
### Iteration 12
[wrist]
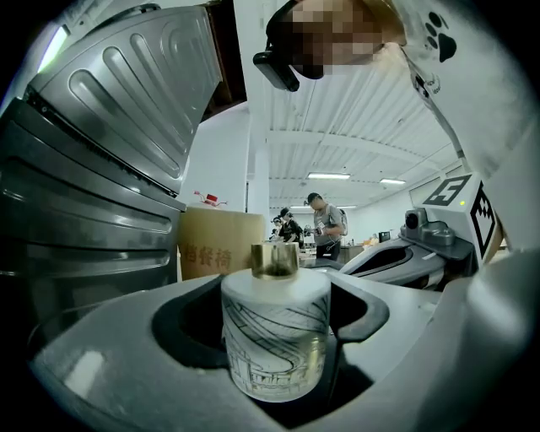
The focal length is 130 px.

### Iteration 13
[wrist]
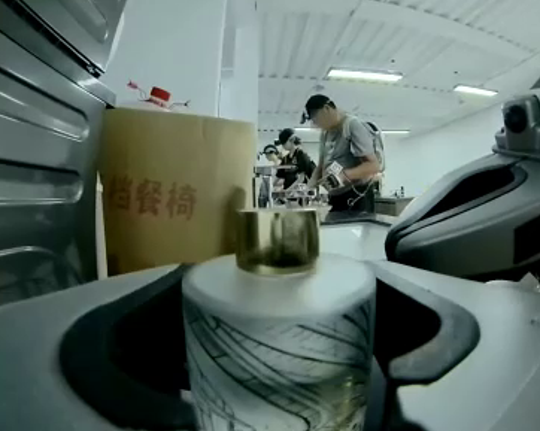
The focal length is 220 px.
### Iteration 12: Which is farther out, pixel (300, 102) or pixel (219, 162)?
pixel (300, 102)

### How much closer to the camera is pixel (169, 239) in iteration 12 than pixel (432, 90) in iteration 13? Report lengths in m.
3.09 m

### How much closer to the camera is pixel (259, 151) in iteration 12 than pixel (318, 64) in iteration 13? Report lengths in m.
0.68 m

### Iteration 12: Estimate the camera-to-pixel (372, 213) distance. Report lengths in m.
4.46 m

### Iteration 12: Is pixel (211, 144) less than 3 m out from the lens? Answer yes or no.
yes

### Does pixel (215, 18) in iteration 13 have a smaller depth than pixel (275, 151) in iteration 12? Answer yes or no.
yes

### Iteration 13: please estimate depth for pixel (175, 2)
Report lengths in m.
0.89 m

